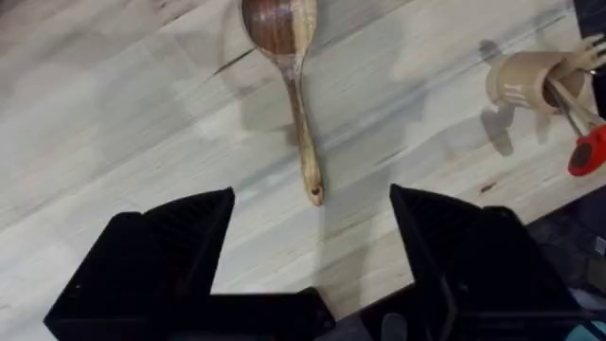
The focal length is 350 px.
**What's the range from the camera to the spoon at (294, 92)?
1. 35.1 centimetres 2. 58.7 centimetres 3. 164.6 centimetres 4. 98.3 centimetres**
1.

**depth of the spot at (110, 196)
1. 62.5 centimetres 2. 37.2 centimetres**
2.

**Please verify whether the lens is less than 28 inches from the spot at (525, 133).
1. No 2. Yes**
2.

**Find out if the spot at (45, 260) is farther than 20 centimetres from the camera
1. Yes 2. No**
1.

